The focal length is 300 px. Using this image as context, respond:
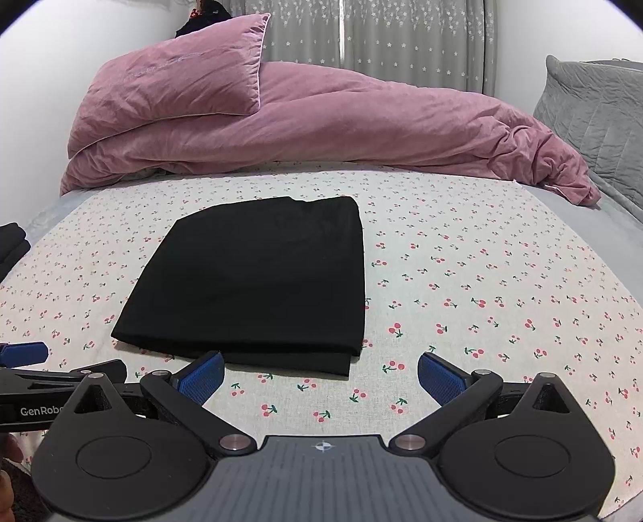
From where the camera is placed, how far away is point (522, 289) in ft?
1.026

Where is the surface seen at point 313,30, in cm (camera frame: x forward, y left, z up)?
(172.7, 10.1, 198.3)

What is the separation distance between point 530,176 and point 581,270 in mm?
488

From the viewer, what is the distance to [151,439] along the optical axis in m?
0.048

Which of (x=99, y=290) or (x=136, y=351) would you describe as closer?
(x=136, y=351)

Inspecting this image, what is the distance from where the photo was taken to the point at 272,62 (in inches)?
27.79

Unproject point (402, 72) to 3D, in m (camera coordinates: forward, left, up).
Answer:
(1.881, -0.606, 1.663)

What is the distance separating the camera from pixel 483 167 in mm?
695

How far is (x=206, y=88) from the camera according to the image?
555 mm

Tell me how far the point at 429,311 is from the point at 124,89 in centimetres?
88.9

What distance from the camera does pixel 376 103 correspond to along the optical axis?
62.4 centimetres

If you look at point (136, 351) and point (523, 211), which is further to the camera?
point (523, 211)

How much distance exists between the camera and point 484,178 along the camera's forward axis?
68.9 cm

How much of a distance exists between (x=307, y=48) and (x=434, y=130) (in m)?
1.933

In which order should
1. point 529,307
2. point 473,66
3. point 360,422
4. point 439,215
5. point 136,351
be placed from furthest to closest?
1. point 473,66
2. point 439,215
3. point 529,307
4. point 136,351
5. point 360,422

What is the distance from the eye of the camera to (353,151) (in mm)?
663

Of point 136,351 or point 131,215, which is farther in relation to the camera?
point 131,215

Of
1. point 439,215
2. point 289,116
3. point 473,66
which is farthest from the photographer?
point 473,66

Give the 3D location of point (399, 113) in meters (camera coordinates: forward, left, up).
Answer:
(0.626, -0.177, 0.407)

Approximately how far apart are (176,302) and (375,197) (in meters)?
0.399

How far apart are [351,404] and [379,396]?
2.3 centimetres

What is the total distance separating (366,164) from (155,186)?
534 mm

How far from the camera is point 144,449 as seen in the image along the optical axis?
0.044 meters
